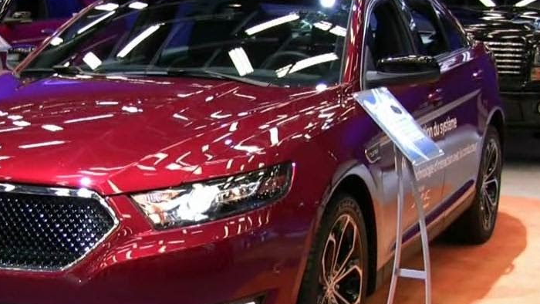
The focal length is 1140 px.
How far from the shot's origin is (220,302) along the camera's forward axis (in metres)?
3.56

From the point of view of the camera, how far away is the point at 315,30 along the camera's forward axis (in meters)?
4.69

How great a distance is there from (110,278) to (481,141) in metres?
3.11

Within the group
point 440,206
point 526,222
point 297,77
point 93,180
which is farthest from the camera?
point 526,222

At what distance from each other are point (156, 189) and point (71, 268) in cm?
36

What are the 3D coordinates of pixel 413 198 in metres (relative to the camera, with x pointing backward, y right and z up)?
(-4.91, 0.61, -0.20)

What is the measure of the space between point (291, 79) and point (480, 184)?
2124mm

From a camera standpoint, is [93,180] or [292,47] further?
[292,47]

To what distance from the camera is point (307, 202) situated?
3.78 meters

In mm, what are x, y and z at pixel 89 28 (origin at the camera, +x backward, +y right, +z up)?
(-5108, -812, 559)

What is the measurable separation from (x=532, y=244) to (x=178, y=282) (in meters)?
3.60

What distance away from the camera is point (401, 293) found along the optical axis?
5.45 m

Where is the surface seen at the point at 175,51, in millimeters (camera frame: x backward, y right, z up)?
(-4826, -401, 427)

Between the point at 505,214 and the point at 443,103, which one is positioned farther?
the point at 505,214

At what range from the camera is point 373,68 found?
4719 mm

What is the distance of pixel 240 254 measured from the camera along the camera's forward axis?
11.6ft

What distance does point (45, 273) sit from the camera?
11.3 ft

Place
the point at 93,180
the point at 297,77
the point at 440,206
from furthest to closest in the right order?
the point at 440,206
the point at 297,77
the point at 93,180

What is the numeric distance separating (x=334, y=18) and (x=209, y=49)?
0.53 m

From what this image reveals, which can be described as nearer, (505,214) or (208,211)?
(208,211)

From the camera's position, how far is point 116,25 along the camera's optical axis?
507cm

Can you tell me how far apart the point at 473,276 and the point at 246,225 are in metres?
2.55

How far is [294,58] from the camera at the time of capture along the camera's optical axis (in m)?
4.59
